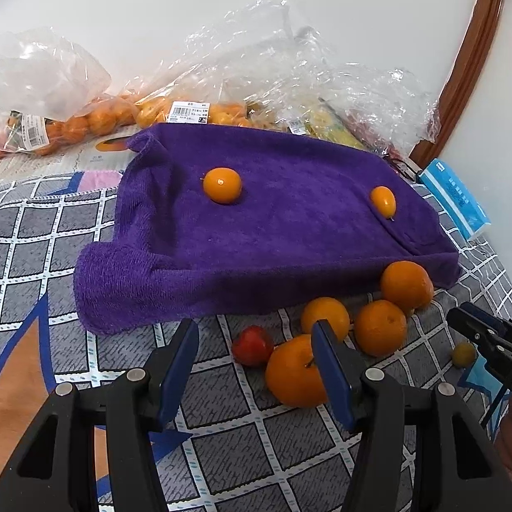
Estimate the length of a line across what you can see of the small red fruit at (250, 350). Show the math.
Actual span ≈ 2.5 cm
Opposite edges: (242, 365), (264, 328)
Apparent span = sqrt((264 - 242)^2 + (365 - 328)^2) = 43 px
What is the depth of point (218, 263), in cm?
18.2
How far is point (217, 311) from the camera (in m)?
0.16
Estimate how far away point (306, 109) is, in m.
0.33
